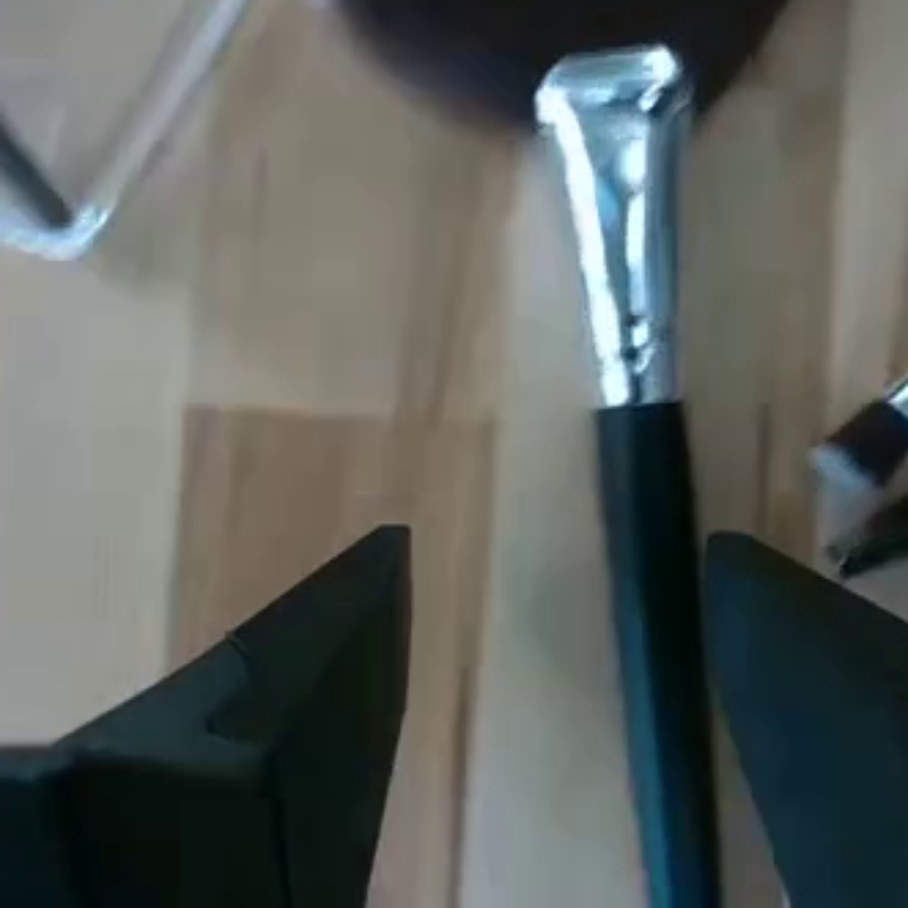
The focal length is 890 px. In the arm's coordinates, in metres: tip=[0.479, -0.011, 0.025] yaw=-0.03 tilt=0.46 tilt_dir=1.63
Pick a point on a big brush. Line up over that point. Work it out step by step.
Big brush: at (632, 470)
Spot straight below the gripper: (572, 571)
Offset right in the image ≈ 0.008 m
Offset up in the image ≈ 0.013 m
Image right, in the arm's axes = (cos(yaw), sin(yaw)) = (cos(-0.03), sin(-0.03)) = (1.000, -0.030)
Image up, in the arm's axes = (-sin(yaw), cos(yaw)) = (0.030, 1.000)
Move = offset right × image right + offset up × image up = 0.008 × (1.000, -0.030) + 0.013 × (0.030, 1.000) = (0.008, 0.013) m
Goal = tip + move = (0.479, -0.011) + (0.008, 0.013) = (0.487, 0.002) m
Distance to move = √(0.008² + 0.013²) = 0.015 m
Already lined up (within 0.02 m)? 0.015 < 0.02, so yes
